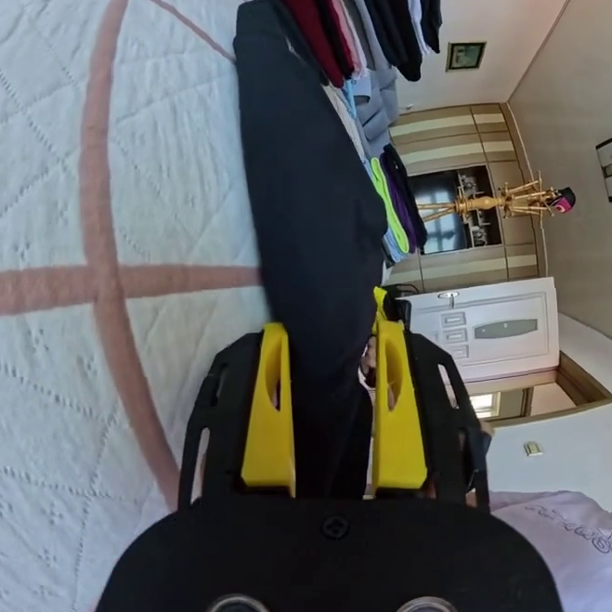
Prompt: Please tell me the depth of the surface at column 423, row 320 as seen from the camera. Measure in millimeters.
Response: Depth: 3188 mm.

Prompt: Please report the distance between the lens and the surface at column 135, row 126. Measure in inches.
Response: Approximately 4.5 in.

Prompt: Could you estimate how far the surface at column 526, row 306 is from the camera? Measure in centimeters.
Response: That's 262.4 cm.

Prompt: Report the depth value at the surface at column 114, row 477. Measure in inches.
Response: Estimated at 3.3 in.

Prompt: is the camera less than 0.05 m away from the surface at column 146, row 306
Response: No

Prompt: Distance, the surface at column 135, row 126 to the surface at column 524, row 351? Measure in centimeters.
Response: Best guess: 397.3 cm.

